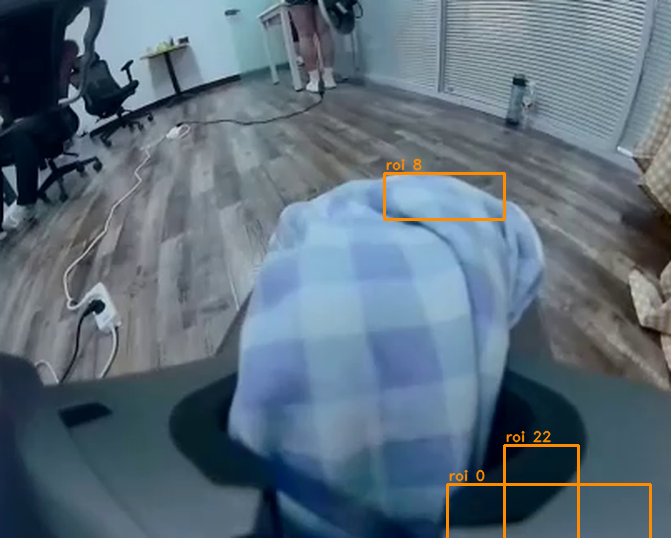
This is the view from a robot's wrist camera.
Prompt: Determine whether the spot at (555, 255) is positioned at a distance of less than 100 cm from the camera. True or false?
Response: True.

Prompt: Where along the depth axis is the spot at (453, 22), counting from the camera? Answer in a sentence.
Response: From the viewpoint of this photo, the spot at (453, 22) is 87.5 cm away.

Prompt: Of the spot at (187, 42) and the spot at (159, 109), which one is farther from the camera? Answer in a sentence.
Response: Comparing how far the spot at (159, 109) and the spot at (187, 42) are from the camera, the farther is the spot at (159, 109).

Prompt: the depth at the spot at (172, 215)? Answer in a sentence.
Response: The estimated depth of the spot at (172, 215) from the camera is 80.6 cm.

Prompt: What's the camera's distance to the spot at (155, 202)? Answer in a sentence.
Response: The spot at (155, 202) lies at roughly 89.5 cm from the camera.

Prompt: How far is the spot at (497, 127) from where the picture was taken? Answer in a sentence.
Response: The range from the camera to the spot at (497, 127) is 91.3 cm.

